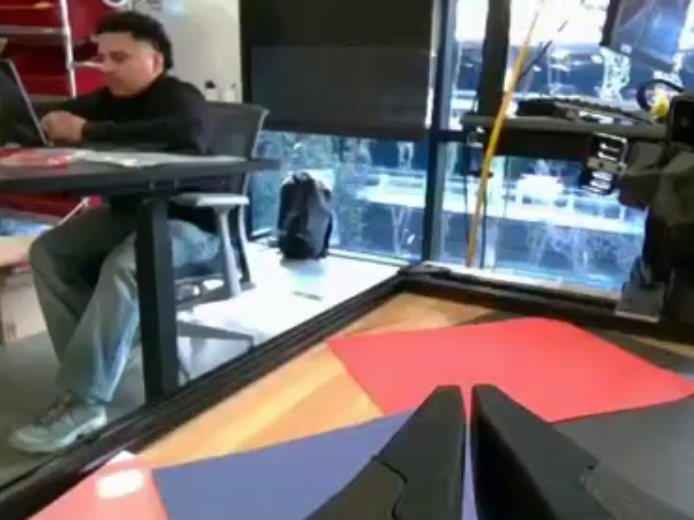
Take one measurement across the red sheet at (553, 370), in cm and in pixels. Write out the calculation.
Actual span ~ 33.2 cm
Opposite edges: (349, 370), (666, 370)
Span in the image = 666 - 349 = 317 px
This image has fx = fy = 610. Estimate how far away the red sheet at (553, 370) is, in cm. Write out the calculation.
Distance = focal length * actual span / span in the image = 610 * 33.2 / 317 = 63.9 cm
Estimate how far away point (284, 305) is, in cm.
299.1
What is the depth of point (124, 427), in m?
0.430
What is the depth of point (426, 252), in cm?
363.6
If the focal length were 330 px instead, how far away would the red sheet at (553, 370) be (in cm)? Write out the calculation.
Distance = focal length * actual span / span in the image = 330 * 33.2 / 317 = 34.6 cm
